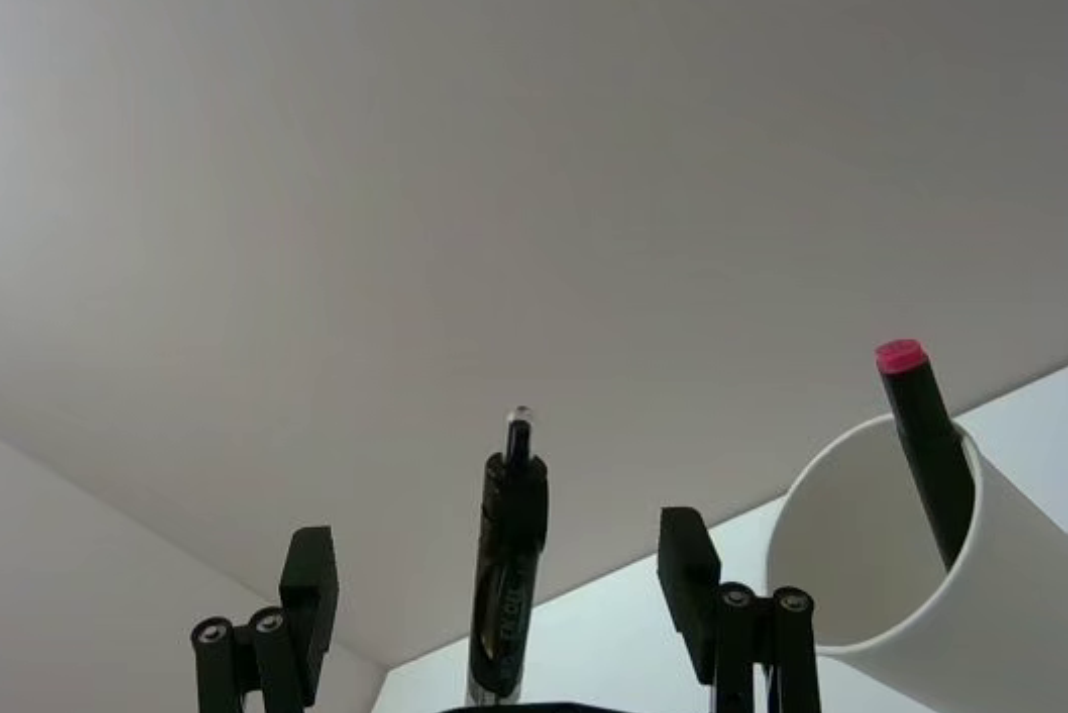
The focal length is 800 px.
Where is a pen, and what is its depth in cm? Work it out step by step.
Position in the image: (507, 570)
Edge pixels: (476, 556), (537, 561)
Size in the image = √((537 − 476)² + (561 − 556)²) = 61 px
True size ≈ 1.2 cm
Distance from the camera = focal length × true size / size in the image = 800 × 1.2 / 61 = 15.7 cm
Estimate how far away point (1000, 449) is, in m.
0.376
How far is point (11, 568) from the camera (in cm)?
77.5
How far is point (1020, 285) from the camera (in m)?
0.348
